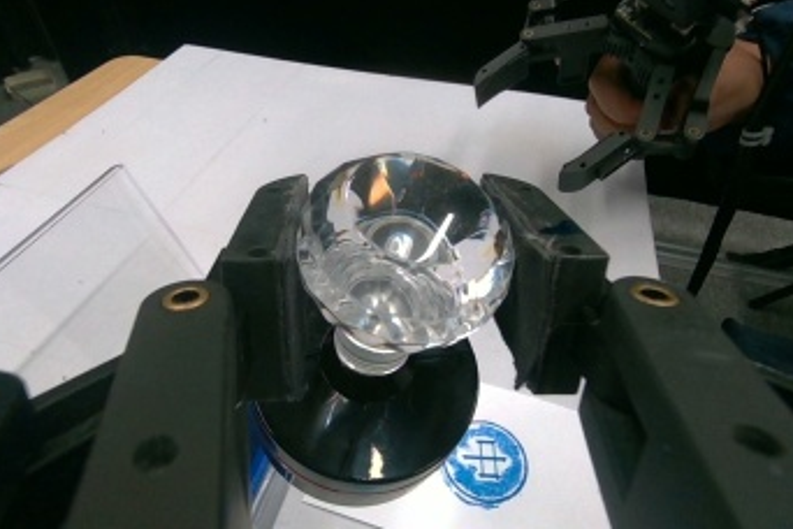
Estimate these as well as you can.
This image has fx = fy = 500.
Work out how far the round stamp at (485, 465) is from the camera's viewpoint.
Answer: 9 inches
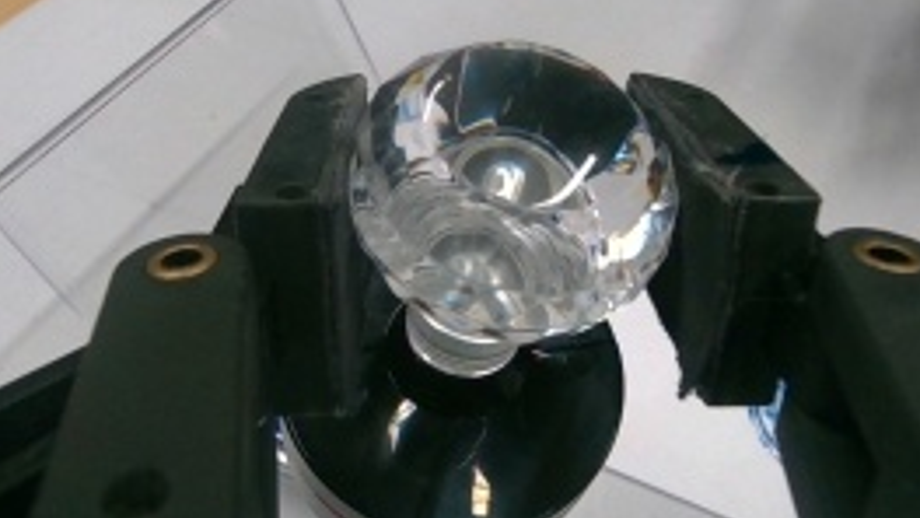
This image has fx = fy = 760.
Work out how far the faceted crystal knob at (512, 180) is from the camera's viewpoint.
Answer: 4 inches
